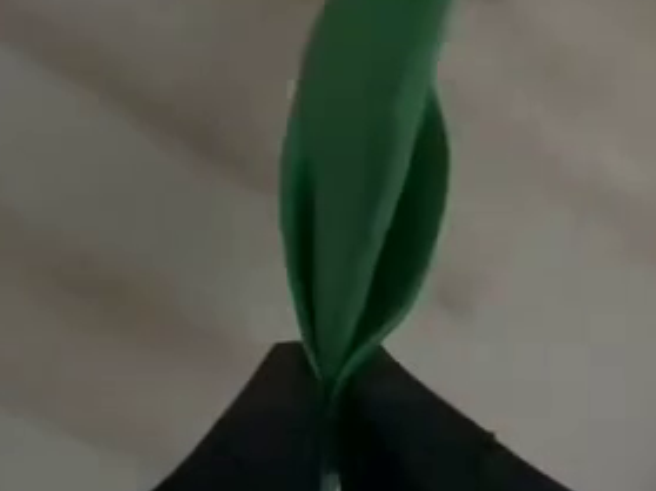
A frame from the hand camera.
What is the distance between the camera and the spot at pixel (123, 487)?
A: 6 centimetres
B: 12 centimetres
C: 8 centimetres
B
Looking at this photo, is the spot at pixel (417, 179) farther from the camera than the spot at pixel (556, 3)?
A: No
B: Yes
A
Given the spot at pixel (403, 106) and the spot at pixel (513, 276), return the one farther from the camera.
A: the spot at pixel (513, 276)
B: the spot at pixel (403, 106)
A
What's the depth of the folded leaf at (358, 217) in this frame?
A: 2 centimetres
B: 5 centimetres
C: 19 centimetres
D: 9 centimetres
D
In terms of depth, which comes first from the camera: the spot at pixel (198, 367) or the spot at pixel (598, 219)?
A: the spot at pixel (598, 219)
B: the spot at pixel (198, 367)
B
how far between the spot at pixel (556, 3) and the folded leaf at (358, 217)
A: 6 centimetres
B: 3 centimetres
A
